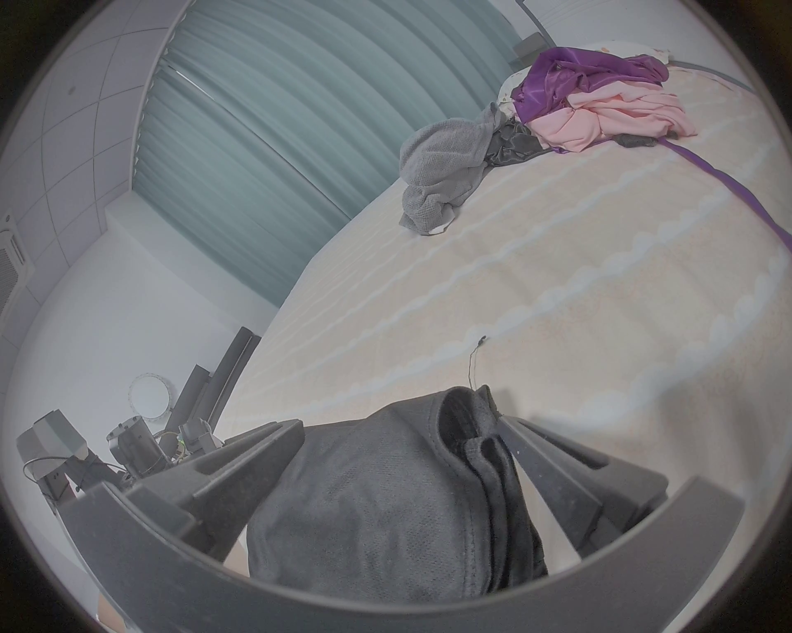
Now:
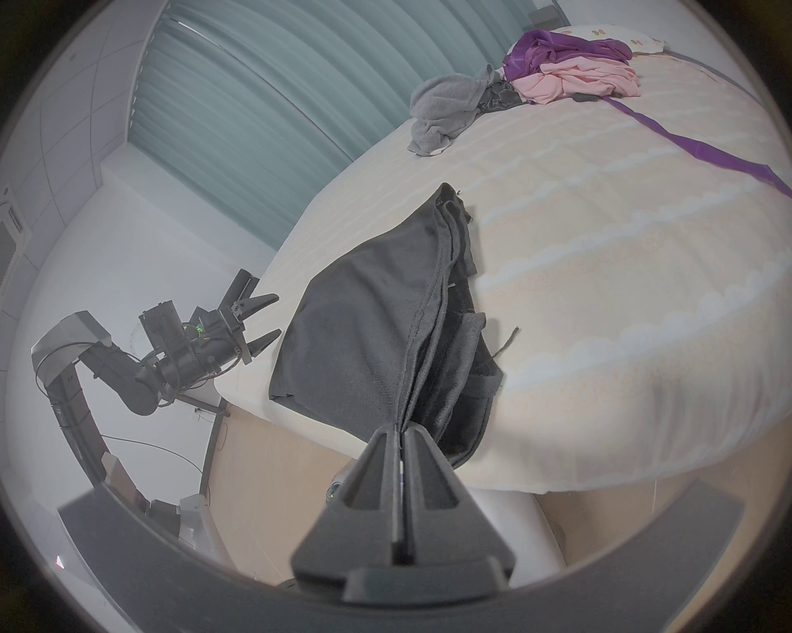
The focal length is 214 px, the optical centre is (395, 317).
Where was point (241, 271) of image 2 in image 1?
[242, 329]
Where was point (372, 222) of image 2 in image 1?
[356, 343]
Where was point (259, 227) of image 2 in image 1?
[260, 285]
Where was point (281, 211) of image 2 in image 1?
[281, 270]
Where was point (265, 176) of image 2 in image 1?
[263, 235]
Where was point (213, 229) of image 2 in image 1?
[215, 286]
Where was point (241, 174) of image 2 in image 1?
[240, 232]
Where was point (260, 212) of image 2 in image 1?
[261, 270]
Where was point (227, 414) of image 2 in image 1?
hidden
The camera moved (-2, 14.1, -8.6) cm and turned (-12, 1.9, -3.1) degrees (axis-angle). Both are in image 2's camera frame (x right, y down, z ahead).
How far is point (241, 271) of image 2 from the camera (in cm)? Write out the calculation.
Same point in image 1: (242, 329)
Lens distortion: too large to triangulate
Estimated depth ~ 213.3 cm
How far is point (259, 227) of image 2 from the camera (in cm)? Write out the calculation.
Same point in image 1: (260, 285)
Lens distortion: too large to triangulate
Estimated depth ~ 212.8 cm
